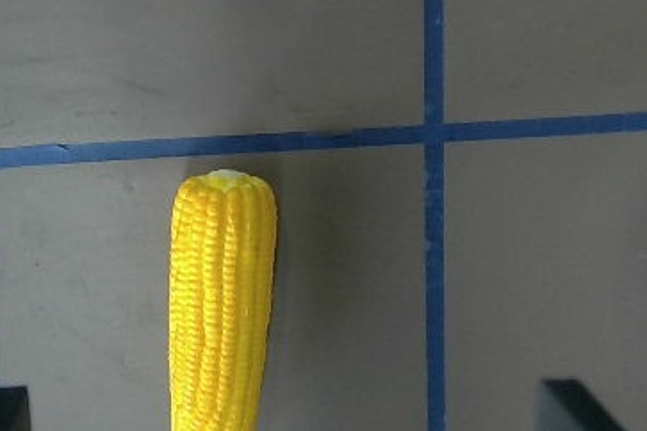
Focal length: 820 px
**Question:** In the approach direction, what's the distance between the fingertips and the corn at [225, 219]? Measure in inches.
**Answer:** 8.9 inches more.

